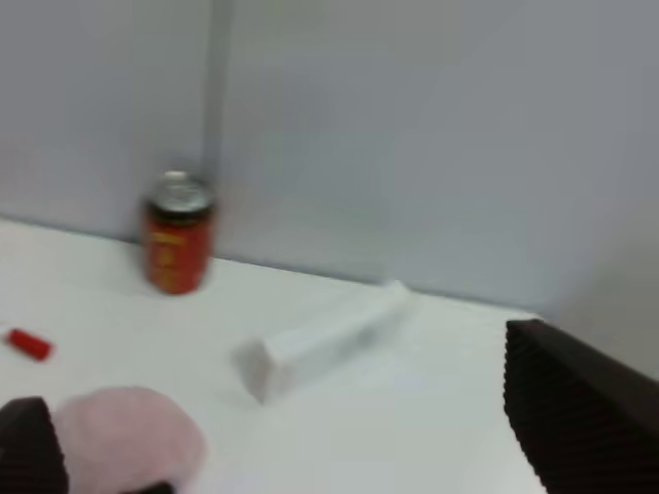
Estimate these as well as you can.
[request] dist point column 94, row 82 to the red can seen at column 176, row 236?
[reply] 0.145 m
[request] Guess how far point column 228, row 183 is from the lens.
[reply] 0.607 m
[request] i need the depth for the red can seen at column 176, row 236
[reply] 0.565 m
